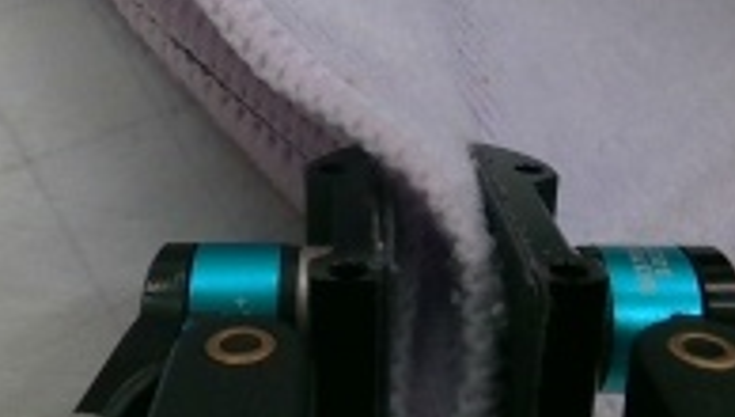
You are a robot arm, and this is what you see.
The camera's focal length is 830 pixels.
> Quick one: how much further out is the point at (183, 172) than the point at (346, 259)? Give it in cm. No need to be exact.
4
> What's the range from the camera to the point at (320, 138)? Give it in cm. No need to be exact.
10
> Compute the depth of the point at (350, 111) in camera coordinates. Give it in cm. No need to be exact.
9
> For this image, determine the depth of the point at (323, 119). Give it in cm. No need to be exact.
9
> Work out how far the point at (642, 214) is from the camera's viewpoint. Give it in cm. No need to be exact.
13
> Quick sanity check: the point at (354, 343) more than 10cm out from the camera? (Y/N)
N
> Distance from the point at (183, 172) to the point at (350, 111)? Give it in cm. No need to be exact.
3
